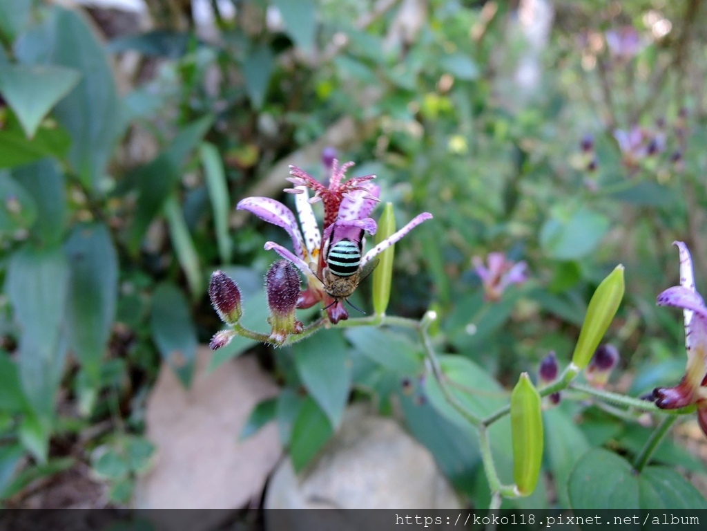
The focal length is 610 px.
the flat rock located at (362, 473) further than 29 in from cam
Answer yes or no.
no
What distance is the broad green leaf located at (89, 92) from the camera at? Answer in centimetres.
about 32.8 cm
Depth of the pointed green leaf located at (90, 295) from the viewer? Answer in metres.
about 0.323 m
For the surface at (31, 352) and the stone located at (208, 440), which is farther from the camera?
the stone located at (208, 440)
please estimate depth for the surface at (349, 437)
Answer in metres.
about 0.333 m
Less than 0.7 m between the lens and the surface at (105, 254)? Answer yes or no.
yes
